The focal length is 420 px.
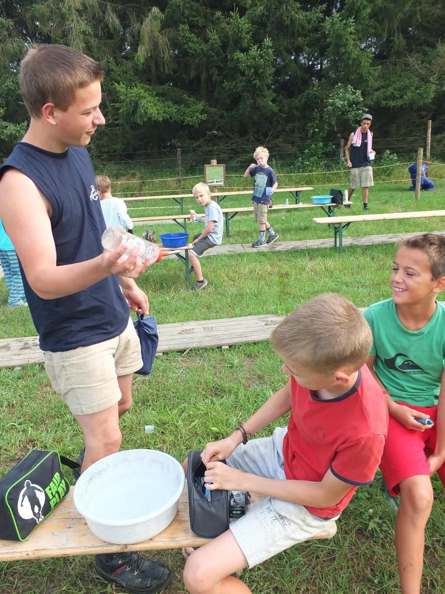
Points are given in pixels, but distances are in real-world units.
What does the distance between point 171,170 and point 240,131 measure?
4512 mm

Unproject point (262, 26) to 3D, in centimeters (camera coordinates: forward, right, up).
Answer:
(1745, 164, 1112)

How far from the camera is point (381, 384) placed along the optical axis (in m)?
2.04

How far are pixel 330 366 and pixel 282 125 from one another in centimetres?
1909

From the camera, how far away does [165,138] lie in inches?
770

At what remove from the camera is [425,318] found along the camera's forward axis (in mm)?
1965

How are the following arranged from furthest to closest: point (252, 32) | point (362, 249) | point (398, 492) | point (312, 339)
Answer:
point (252, 32) > point (362, 249) > point (398, 492) > point (312, 339)

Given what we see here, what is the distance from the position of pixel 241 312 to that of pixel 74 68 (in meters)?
3.29

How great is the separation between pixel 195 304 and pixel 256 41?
17.0 meters

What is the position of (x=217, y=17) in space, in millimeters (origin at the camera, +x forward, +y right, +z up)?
(17250, -186, 11361)

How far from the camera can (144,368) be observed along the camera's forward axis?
2.17m

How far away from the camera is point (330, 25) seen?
1627 centimetres

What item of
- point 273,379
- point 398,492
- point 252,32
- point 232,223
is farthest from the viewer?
point 252,32

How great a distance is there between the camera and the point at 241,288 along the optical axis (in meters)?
5.15

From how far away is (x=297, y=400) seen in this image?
1.58m

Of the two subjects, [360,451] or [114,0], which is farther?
[114,0]

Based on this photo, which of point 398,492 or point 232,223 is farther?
point 232,223

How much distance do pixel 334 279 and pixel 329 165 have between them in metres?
12.2

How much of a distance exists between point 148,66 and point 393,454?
20477 millimetres

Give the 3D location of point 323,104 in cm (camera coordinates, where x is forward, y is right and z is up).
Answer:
(1777, 424, 807)

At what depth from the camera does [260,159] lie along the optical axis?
7.68 m

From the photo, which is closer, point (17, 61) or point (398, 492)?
point (398, 492)

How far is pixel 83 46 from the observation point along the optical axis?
1761 cm
